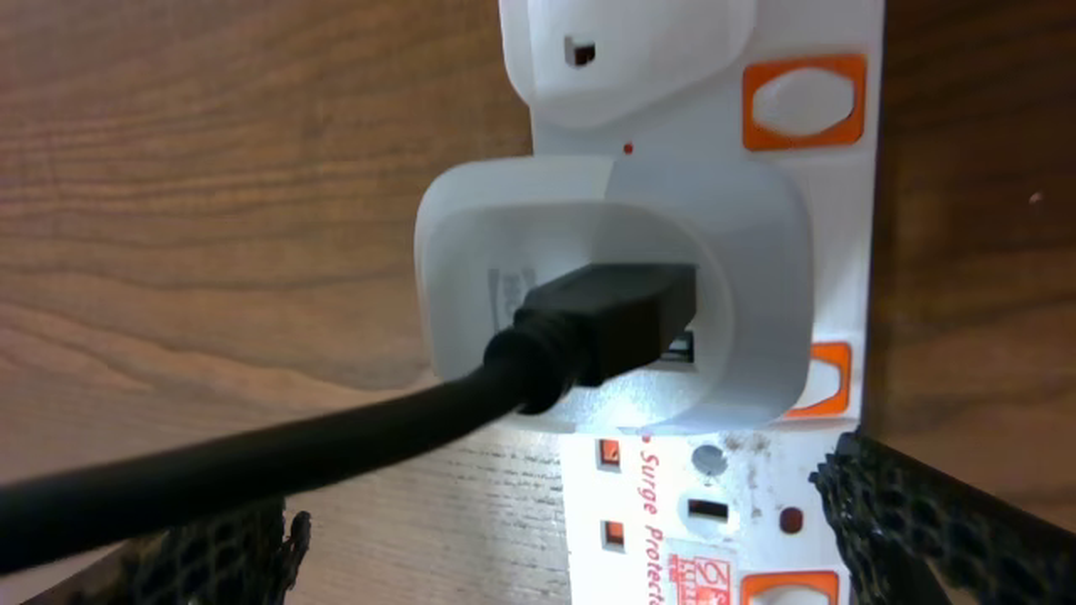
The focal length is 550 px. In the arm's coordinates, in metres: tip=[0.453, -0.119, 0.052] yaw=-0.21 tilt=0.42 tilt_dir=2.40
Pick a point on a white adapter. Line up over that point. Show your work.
White adapter: pixel (525, 217)
Spot straight below the gripper: (619, 375)
Offset right in the image ≈ -0.004 m
Offset up in the image ≈ 0.048 m
Image right, in the arm's axes = (cos(yaw), sin(yaw)) = (cos(-0.21), sin(-0.21)) = (0.978, -0.208)
Image up, in the arm's axes = (-sin(yaw), cos(yaw)) = (0.208, 0.978)
Move = offset right × image right + offset up × image up = -0.004 × (0.978, -0.208) + 0.048 × (0.208, 0.978) = (0.006, 0.048) m
New position = tip + move = (0.453, -0.119) + (0.006, 0.048) = (0.459, -0.071) m
Distance to move = √(0.006² + 0.048²) = 0.048 m
Lined up to begin with (within 0.02 m)? 0.048 ≥ 0.02, so no
